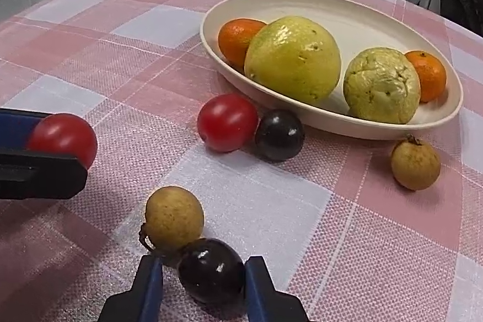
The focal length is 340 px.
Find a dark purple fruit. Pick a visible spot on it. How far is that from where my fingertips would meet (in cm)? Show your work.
Where the fingertips would meet: pixel (204, 279), depth ≈ 12.9 cm
Dark purple fruit: pixel (211, 268), depth ≈ 11.3 cm
Ahead = object depth - fingertip depth = 11.3 - 12.9 = -1.6 cm
Right of the fingertips ≈ 0.2 cm
Down from the fingertips ≈ -0.8 cm
Distance = √(ahead² + right² + down²) = √((-1.6)² + 0.2² + (-0.8)²) = 1.8 cm
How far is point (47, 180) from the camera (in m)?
0.12
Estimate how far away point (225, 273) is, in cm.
11.3
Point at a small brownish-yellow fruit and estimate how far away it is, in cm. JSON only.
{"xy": [413, 159], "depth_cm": 14.4}
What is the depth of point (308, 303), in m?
0.12
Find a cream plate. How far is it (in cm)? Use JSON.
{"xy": [358, 27], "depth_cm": 26.4}
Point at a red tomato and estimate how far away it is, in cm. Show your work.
Position in the image: (226, 119)
Opposite edges: (203, 140), (251, 103)
Size in pixels = √((251 - 203)² + (140 - 103)²) = 61 px
Real size ≈ 3.0 cm
Distance = focal length · real size / size in pixels = 340 · 3.0 / 61 = 16.7 cm
